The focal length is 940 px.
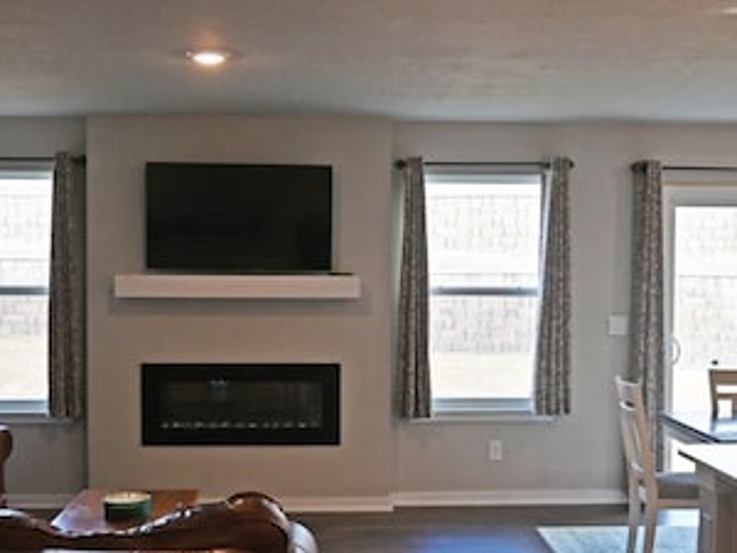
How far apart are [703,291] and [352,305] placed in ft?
7.77

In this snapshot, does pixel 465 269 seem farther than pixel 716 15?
Yes

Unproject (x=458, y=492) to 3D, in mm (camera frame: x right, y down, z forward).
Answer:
(594, 1428, 6260)

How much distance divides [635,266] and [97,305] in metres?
3.46

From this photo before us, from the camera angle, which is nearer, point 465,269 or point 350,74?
point 350,74

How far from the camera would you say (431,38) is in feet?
11.7

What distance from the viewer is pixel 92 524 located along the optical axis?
4.10m

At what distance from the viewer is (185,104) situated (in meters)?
5.43

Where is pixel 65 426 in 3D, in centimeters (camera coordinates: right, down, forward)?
(-195, 96, 611)

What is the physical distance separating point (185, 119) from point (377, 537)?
279 centimetres

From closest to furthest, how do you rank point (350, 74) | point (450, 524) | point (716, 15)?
point (716, 15) < point (350, 74) < point (450, 524)

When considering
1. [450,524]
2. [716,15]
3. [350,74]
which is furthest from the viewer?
[450,524]

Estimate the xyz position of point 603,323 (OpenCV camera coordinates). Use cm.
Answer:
(156, 31, 623)

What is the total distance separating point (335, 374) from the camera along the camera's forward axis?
6.00 m

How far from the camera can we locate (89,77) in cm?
454

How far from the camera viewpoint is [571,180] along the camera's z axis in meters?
6.14

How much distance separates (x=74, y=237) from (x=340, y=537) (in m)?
2.48

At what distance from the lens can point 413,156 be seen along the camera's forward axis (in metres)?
6.07

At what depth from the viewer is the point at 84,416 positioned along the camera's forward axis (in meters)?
6.04

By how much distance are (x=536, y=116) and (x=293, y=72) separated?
78.9 inches

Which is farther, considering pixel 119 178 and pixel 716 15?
pixel 119 178

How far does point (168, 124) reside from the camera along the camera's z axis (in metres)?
5.89

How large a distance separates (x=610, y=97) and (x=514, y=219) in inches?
55.8
